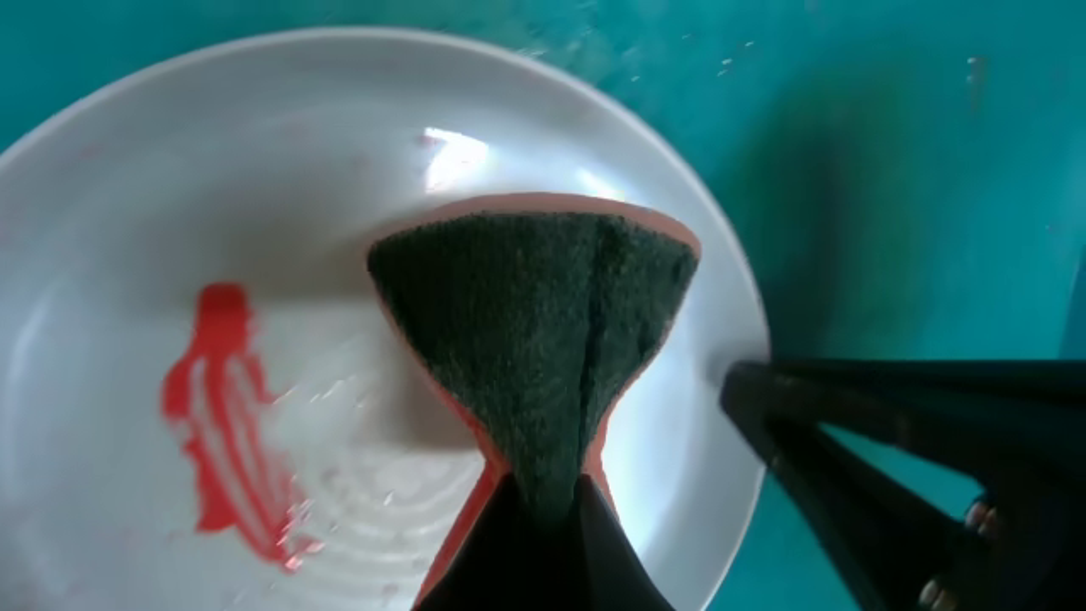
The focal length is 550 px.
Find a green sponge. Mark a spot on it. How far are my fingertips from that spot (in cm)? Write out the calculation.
Where the fingertips would meet: at (539, 502), depth ≈ 9.5 cm
Green sponge: at (533, 296), depth ≈ 8.8 cm
Forward = object depth − fingertip depth = 8.8 − 9.5 = -0.7 cm
Right of the fingertips ≈ -0.1 cm
Down from the fingertips ≈ -3.6 cm
Total distance = √(forward² + right² + down²) = √((-0.7)² + (-0.1)² + (-3.6)²) = 3.7 cm
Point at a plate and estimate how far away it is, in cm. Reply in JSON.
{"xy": [209, 433], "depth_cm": 12.8}
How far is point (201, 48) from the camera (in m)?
0.110
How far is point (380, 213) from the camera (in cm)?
12.8
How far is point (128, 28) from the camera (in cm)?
10.6
